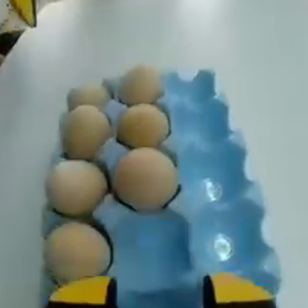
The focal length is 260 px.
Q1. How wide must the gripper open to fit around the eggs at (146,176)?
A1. 4.0 centimeters

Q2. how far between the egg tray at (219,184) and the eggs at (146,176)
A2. 5.7 centimeters

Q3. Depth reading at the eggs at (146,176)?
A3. 14.9 centimeters

